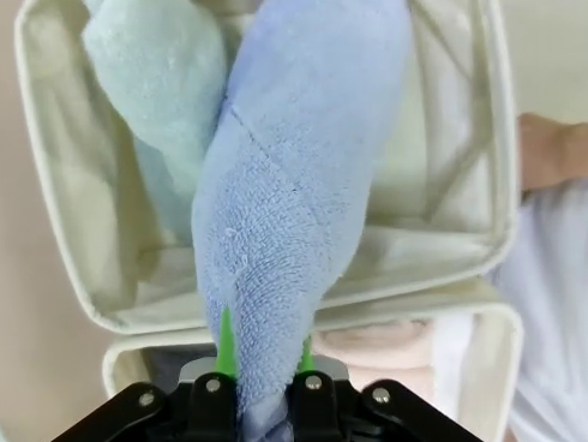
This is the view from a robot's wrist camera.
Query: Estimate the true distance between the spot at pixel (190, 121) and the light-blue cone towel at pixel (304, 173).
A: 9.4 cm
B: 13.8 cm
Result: A
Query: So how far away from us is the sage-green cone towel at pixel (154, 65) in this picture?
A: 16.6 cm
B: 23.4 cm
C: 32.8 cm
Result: A
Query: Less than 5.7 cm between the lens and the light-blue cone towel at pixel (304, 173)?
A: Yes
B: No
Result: B
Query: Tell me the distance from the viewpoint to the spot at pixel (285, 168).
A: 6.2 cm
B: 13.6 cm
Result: B
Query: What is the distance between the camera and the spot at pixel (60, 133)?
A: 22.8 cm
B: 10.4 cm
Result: A
